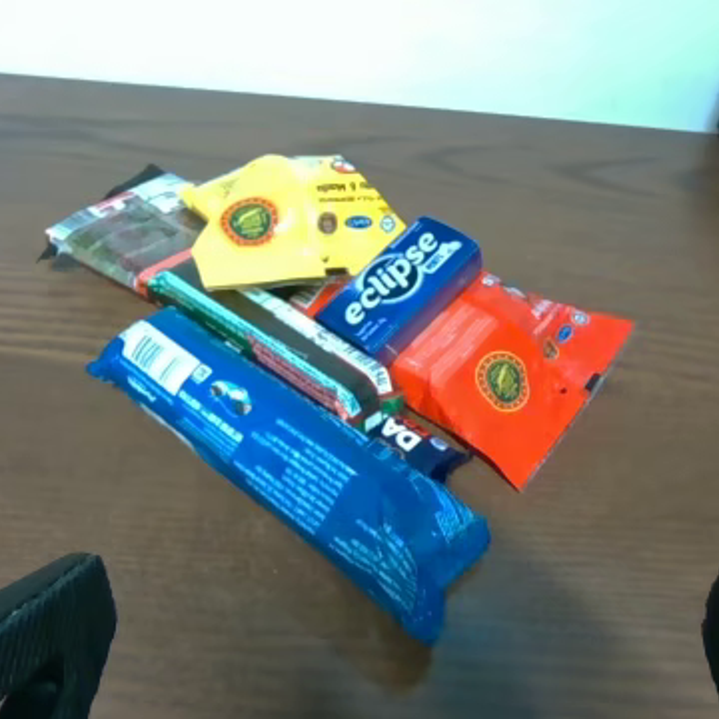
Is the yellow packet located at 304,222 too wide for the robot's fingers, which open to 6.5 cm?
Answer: yes
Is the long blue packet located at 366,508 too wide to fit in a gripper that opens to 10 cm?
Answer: no
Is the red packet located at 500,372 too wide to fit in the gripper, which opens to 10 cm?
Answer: no
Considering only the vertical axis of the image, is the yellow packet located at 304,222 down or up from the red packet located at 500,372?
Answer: up
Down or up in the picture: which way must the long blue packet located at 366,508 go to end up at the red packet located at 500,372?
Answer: up
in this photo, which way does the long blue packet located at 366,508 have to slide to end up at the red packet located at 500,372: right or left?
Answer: right
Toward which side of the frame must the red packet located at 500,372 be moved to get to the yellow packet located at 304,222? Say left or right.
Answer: left
